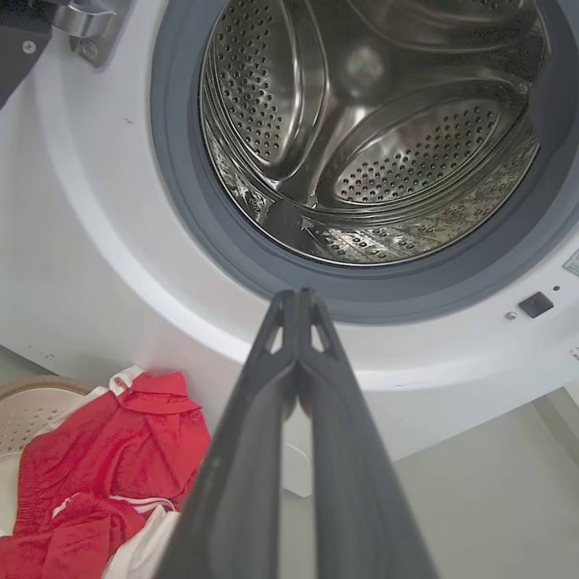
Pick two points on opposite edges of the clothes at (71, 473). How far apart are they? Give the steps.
Real size: about 14.2 cm
Endpoints: (39, 436), (128, 539)
Size in the image = sqrt((128 - 39)^2 + (539 - 436)^2) = 136 px
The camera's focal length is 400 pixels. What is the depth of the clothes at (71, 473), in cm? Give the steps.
Distance from the camera = focal length * real size / size in the image = 400 * 14.2 / 136 = 41.8 cm
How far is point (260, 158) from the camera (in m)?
0.719
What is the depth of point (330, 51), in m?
0.593
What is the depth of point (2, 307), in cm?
43.9
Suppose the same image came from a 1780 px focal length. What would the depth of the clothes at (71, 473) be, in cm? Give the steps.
Distance from the camera = focal length * real size / size in the image = 1780 * 14.2 / 136 = 185.9 cm
